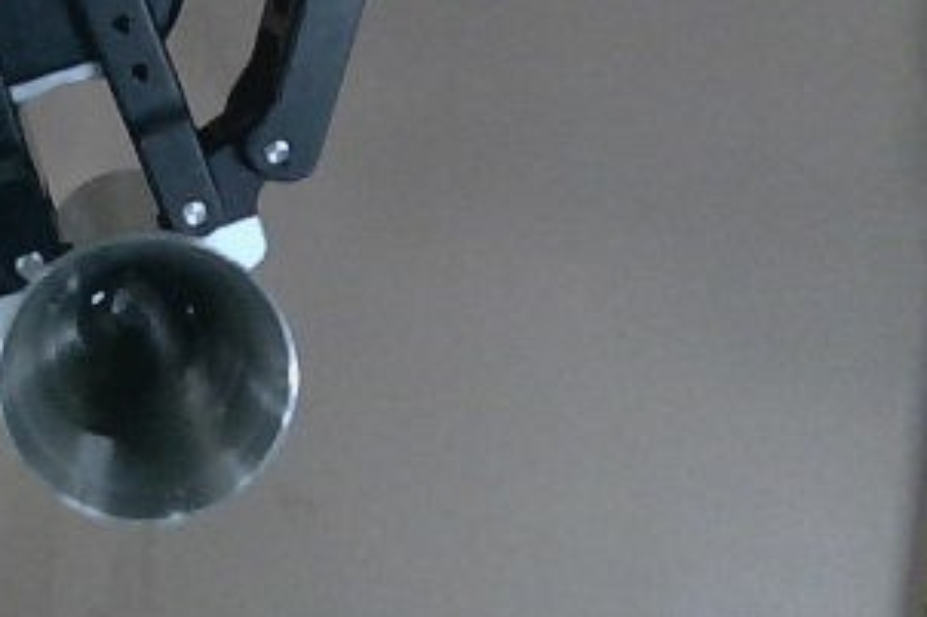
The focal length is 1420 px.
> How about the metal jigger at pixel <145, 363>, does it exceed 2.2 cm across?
yep
